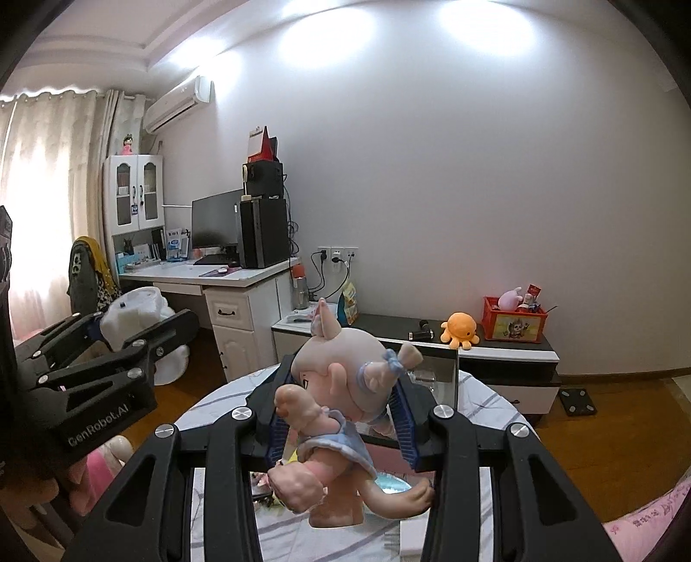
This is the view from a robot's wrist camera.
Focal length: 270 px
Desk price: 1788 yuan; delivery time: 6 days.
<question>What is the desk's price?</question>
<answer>The desk's price is 1788 yuan.</answer>
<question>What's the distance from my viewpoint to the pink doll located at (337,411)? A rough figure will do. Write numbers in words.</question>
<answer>nine centimetres</answer>
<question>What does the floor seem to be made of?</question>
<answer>Brown wood or wood-look boards</answer>
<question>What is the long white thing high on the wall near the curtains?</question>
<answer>It is an air conditioner.</answer>
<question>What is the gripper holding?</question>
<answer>It is holding a pinkish toy figure with pointed ears and a blue outfit.</answer>
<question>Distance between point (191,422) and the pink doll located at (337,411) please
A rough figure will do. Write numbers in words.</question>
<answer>thirty-eight centimetres</answer>
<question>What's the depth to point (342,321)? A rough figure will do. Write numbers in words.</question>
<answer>one hundred forty-two centimetres</answer>
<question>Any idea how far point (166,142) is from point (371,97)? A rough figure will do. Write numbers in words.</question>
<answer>one hundred ninety-two centimetres</answer>
